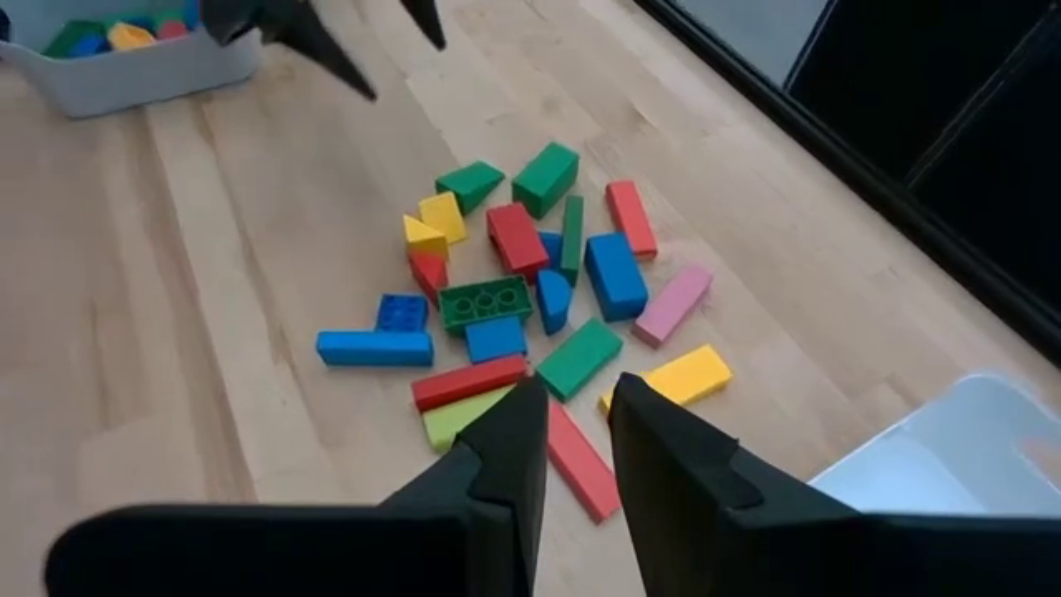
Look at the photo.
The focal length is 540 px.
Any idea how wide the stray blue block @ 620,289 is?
About 3.6 cm across.

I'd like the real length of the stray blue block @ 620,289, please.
Roughly 6.6 cm at its longest.

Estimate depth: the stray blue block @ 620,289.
It's roughly 38.5 cm from the lens.

